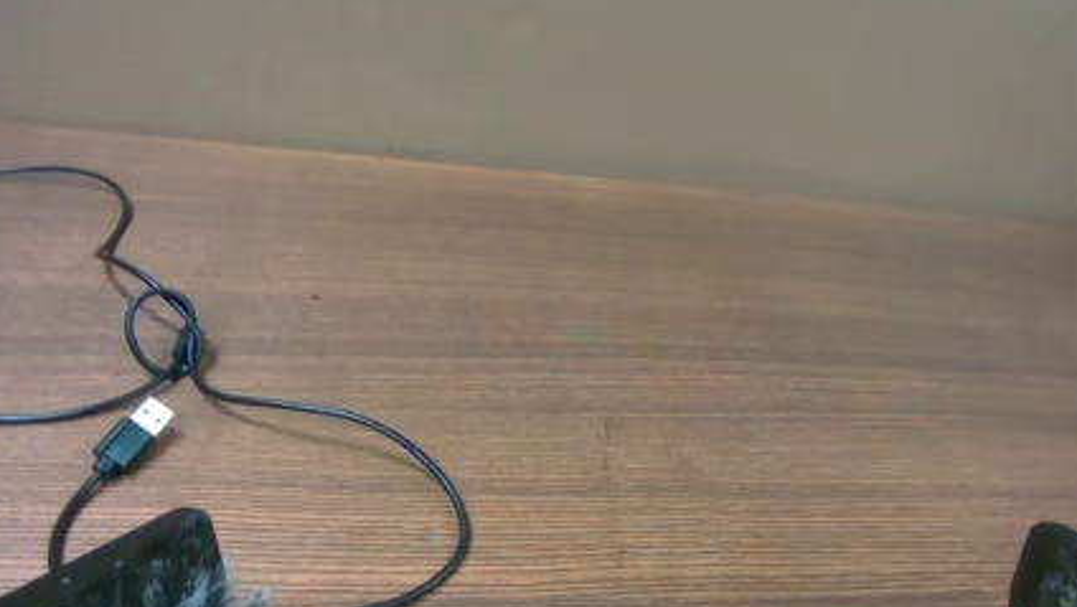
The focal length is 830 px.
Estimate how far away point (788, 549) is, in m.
0.335
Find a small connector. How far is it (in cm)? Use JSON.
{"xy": [123, 450], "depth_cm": 31.2}
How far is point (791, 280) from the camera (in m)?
0.539
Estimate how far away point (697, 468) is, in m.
0.369
